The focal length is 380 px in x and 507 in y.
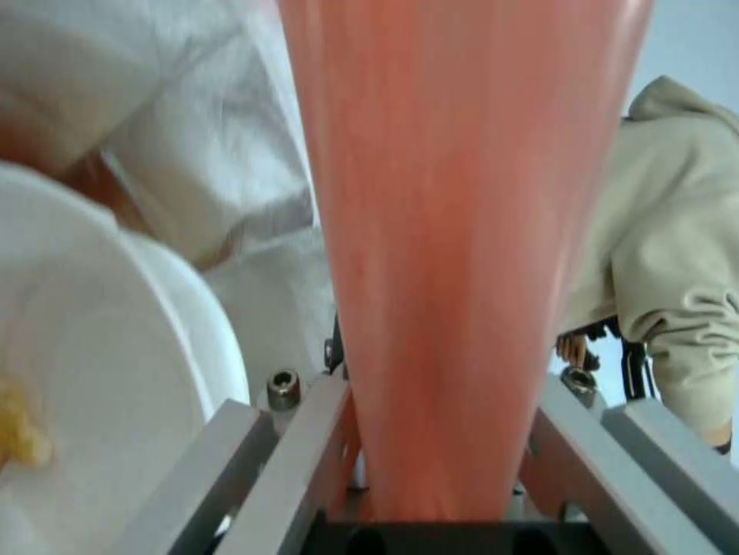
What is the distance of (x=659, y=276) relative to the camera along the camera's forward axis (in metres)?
0.676

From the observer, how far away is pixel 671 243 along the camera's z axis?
67.1cm

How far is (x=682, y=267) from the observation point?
666 mm

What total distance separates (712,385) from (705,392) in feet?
0.047

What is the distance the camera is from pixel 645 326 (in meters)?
0.704

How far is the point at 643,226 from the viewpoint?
0.697 metres

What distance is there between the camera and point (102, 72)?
231 millimetres

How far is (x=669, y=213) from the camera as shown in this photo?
681mm

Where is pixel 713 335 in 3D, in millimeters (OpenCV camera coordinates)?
(580, 71, 631)

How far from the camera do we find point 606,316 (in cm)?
82.5

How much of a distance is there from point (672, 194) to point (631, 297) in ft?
0.512

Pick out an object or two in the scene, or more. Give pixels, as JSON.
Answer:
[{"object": "white plastic bowl", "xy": [101, 346]}, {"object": "cup", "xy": [454, 230]}]

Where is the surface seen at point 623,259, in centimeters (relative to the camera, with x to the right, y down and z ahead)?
(48.9, -2.8, 72.1)

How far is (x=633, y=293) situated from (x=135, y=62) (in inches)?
31.87

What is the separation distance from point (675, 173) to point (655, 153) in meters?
0.053
